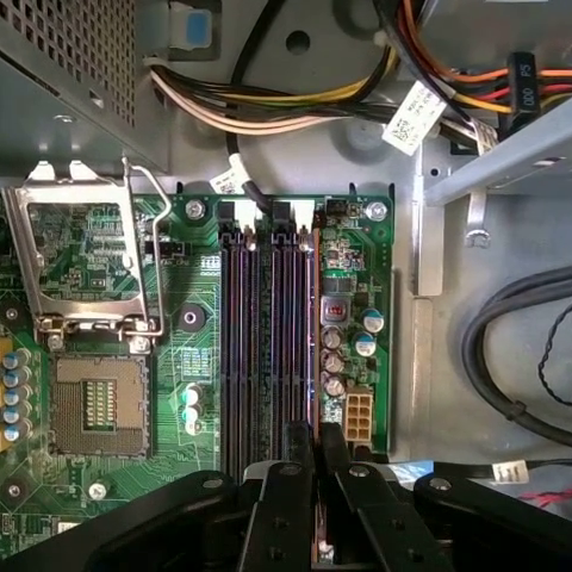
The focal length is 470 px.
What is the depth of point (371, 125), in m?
0.196
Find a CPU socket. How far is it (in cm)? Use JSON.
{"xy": [97, 404], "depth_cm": 19.4}
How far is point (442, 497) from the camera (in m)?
0.098
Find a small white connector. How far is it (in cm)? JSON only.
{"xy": [354, 417], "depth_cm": 18.2}
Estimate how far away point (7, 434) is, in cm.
18.8
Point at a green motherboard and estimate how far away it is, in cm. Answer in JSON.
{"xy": [193, 358], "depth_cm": 19.2}
